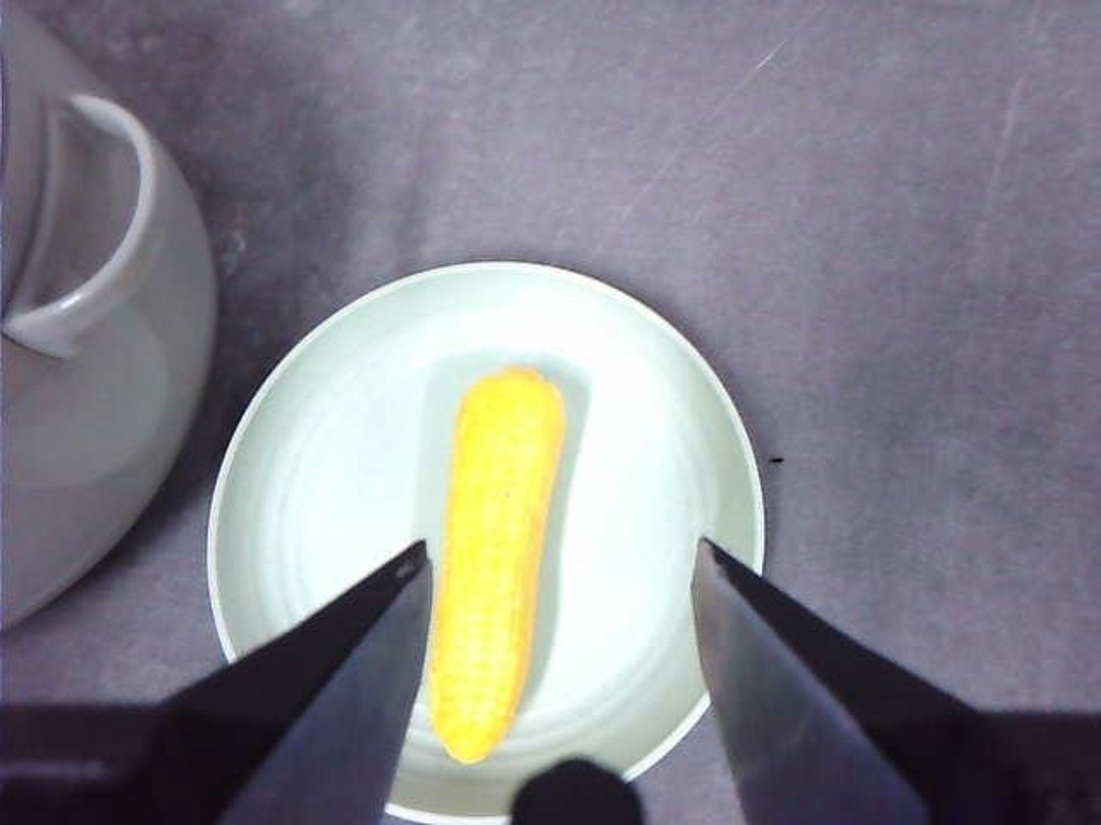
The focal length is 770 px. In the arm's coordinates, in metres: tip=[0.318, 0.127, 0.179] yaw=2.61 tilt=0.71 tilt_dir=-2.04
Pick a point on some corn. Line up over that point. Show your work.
Corn: at (510, 428)
Where the gripper would land: (583, 627)
Error right in the image: about -0.024 m
Error up in the image: about 0.063 m
Image right, in the arm's axes = (cos(yaw), sin(yaw)) = (cos(2.61), sin(2.61)) = (-0.862, 0.507)
Image up, in the arm's axes = (-sin(yaw), cos(yaw)) = (-0.507, -0.862)
Move = error right * image right + error up * image up = -0.024 * (-0.862, 0.507) + 0.063 * (-0.507, -0.862) = (-0.011, -0.066) m
Goal = tip + move = (0.318, 0.127) + (-0.011, -0.066) = (0.307, 0.061) m
Distance to move = sqrt((-0.011)^2 + (-0.066)^2) = 0.067 m
Already lined up (within 0.02 m)? 0.067 >= 0.02, so no
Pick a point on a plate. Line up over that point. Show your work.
Plate: at (338, 459)
Where the gripper would land: (583, 627)
Error right in the image: about -0.097 m
Error up in the image: about 0.062 m
Image right, in the arm's axes = (cos(yaw), sin(yaw)) = (cos(2.61), sin(2.61)) = (-0.862, 0.507)
Image up, in the arm's axes = (-sin(yaw), cos(yaw)) = (-0.507, -0.862)
Move = error right * image right + error up * image up = -0.097 * (-0.862, 0.507) + 0.062 * (-0.507, -0.862) = (0.052, -0.103) m
Goal = tip + move = (0.318, 0.127) + (0.052, -0.103) = (0.370, 0.024) m
Distance to move = sqrt(0.052^2 + (-0.103)^2) = 0.115 m
Already lined up (within 0.02 m)? 0.115 >= 0.02, so no
